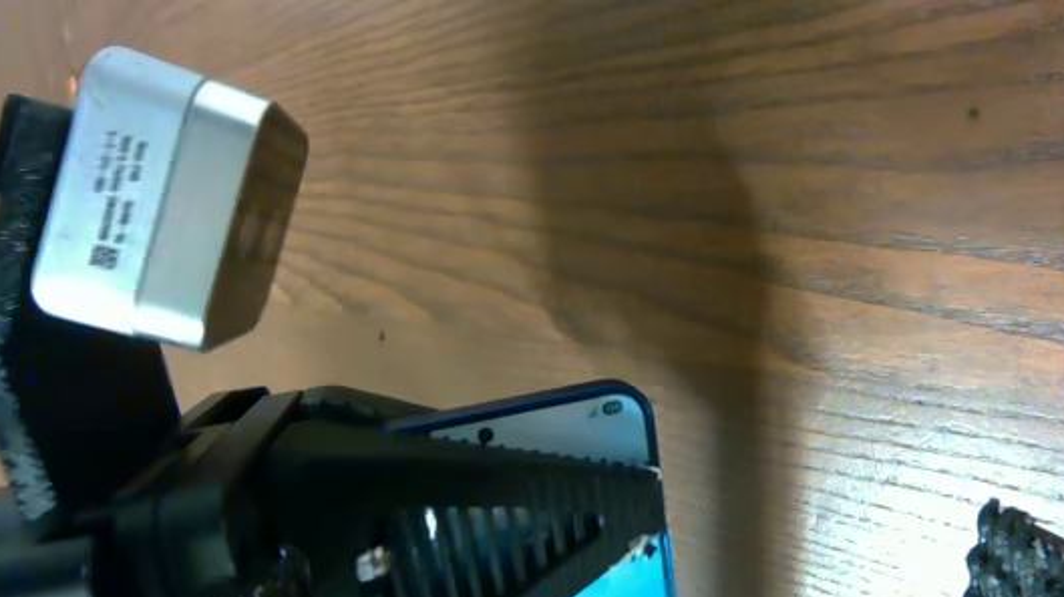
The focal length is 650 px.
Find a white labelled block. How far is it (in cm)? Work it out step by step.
Location: (171, 202)
Edge pixels: (138, 335), (204, 78)
Size in pixels = sqrt((204 - 138)**2 + (335 - 78)**2) = 265 px
Real size ~ 4.2 cm
Depth = focal length * real size / size in pixels = 650 * 4.2 / 265 = 10.3 cm
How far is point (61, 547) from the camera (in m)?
0.090
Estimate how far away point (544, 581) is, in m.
0.135
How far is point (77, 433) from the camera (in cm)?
11.0
